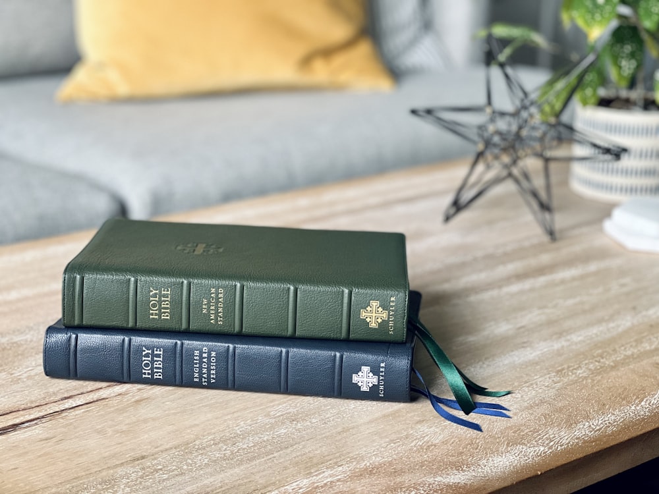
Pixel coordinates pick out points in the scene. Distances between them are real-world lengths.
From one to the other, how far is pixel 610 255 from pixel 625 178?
24cm

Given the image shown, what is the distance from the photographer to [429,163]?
1.68 metres

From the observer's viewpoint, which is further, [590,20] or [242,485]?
[590,20]

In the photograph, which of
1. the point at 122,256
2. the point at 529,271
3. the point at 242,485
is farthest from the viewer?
the point at 529,271

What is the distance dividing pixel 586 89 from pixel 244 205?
55 cm

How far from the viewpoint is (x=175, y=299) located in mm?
644

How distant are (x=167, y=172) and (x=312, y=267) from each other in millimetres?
736

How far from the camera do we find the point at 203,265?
2.19ft

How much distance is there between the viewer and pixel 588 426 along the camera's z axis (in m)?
0.63

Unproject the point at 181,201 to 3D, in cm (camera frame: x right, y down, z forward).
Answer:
(-26, -8, 135)

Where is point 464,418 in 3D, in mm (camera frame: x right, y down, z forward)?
(111, 141, 640)

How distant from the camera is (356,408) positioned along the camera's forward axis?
2.14 feet

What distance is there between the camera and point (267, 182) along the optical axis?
4.79 ft

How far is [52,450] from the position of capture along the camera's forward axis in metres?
0.60

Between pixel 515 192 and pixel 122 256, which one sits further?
pixel 515 192

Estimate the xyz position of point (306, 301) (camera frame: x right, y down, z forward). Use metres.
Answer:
(-0.02, 0.05, 0.64)

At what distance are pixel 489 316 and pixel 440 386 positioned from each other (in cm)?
17

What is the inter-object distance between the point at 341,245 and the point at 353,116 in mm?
969

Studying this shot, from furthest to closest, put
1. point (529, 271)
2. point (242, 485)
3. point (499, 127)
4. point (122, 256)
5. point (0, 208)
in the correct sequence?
point (499, 127)
point (0, 208)
point (529, 271)
point (122, 256)
point (242, 485)

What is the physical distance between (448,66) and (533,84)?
1.22ft

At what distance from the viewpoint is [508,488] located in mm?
566

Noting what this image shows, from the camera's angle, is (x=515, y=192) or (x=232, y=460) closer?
(x=232, y=460)

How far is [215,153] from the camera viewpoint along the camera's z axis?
143cm
